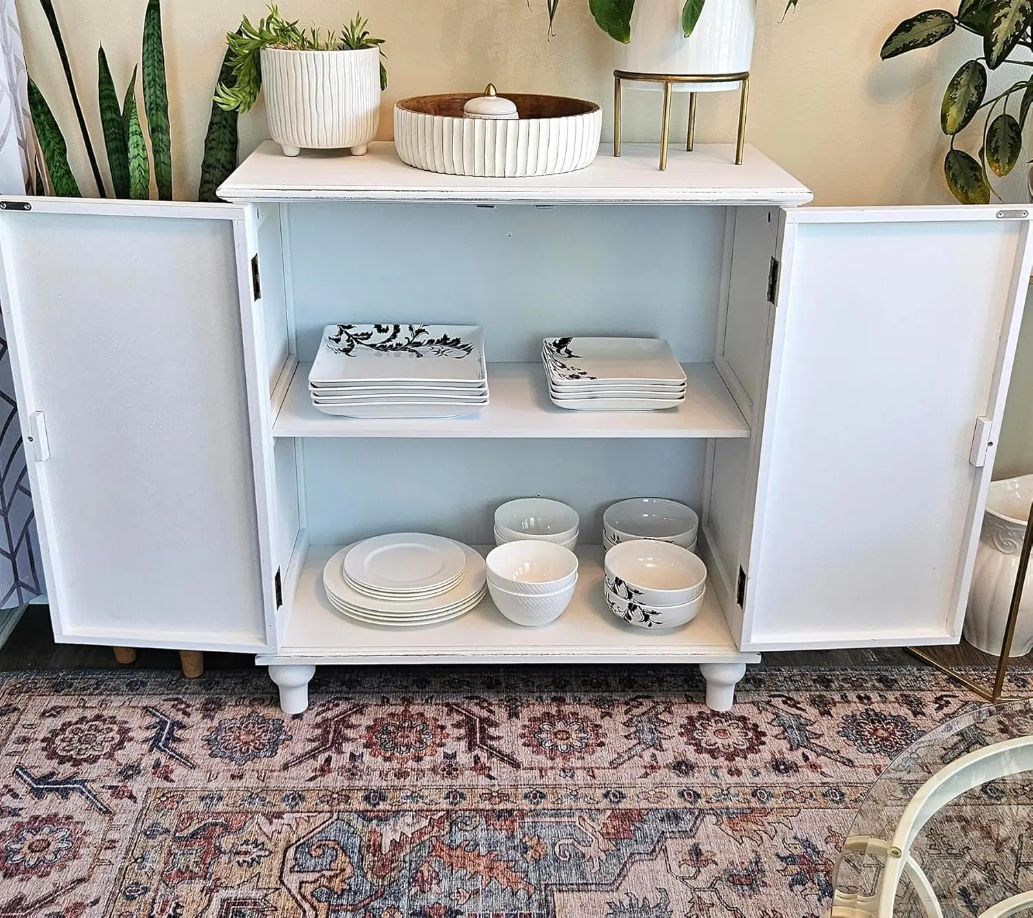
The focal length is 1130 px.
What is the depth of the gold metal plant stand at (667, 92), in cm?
185.2
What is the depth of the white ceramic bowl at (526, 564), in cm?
214.5
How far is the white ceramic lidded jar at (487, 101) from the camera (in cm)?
179.3
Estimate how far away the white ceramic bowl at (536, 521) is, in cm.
228.3
